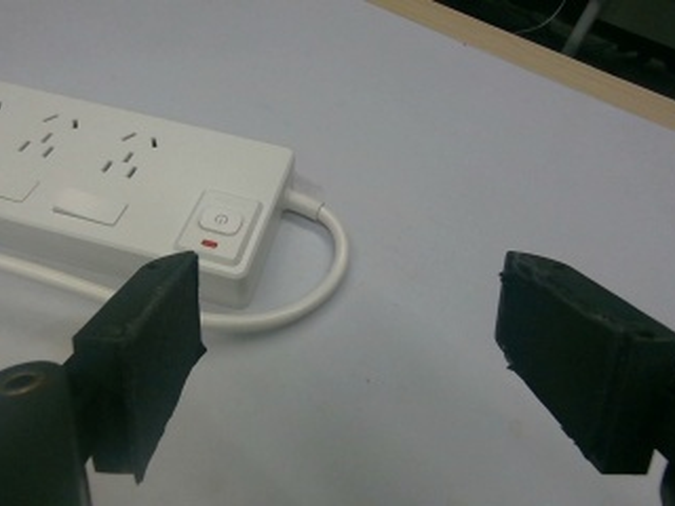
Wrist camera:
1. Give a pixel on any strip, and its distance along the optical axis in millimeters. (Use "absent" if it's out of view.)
72,180, 204 millimeters
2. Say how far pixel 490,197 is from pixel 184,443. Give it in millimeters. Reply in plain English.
Approximately 206 millimeters.
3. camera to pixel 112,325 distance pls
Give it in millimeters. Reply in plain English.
Close to 67 millimeters.
